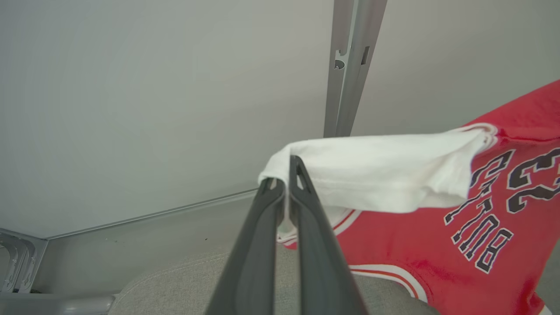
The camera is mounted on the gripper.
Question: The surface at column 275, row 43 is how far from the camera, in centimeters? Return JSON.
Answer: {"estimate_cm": 30.2}

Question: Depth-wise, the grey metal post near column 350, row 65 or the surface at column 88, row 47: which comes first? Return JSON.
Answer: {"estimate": "surface at column 88, row 47"}

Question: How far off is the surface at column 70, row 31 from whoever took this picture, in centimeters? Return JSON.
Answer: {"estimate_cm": 24.3}

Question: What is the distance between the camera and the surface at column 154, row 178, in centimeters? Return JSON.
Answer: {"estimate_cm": 52.6}

